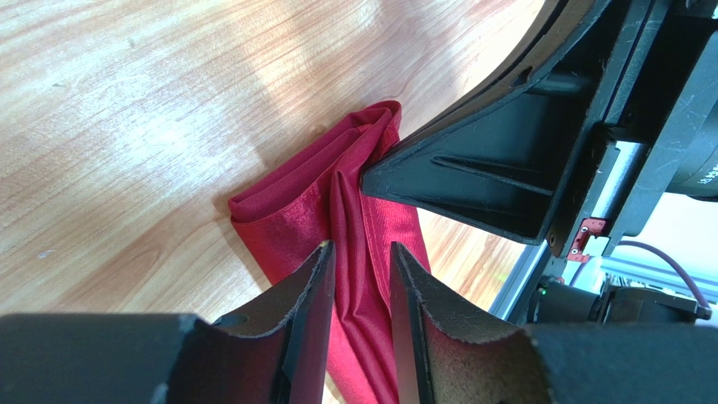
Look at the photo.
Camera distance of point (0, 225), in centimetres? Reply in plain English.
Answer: I'd estimate 9.9cm.
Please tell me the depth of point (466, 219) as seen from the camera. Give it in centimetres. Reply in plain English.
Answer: Roughly 15.6cm from the viewpoint.
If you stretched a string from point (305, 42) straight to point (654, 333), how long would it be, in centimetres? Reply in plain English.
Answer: Around 15.7cm.
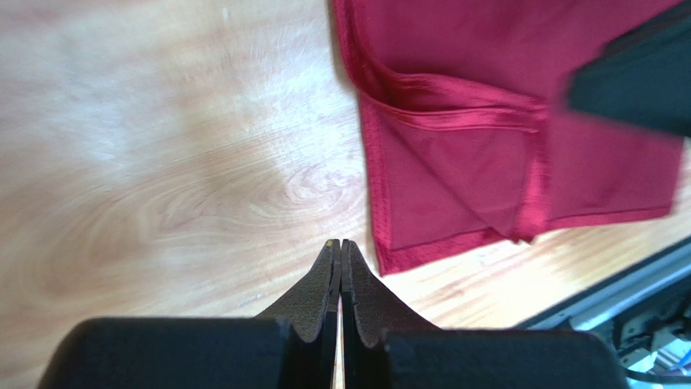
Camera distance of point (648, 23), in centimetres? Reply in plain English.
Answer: I'd estimate 14.8cm.
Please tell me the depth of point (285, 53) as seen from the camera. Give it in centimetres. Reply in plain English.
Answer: Roughly 16.0cm from the viewpoint.
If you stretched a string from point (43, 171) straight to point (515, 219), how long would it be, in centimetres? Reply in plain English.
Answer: Around 24.7cm.
